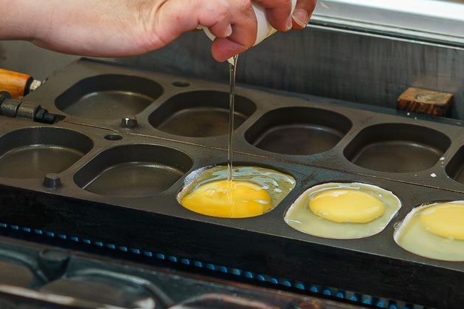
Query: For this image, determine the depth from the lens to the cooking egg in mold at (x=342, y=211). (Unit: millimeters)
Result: 1076
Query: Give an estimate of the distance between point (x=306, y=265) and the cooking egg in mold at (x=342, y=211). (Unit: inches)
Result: 2.2
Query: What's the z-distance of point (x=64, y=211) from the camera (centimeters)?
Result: 108.5
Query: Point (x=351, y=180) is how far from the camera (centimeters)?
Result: 111.5
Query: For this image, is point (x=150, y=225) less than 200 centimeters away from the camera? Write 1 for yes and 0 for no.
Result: 1
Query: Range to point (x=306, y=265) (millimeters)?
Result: 1038
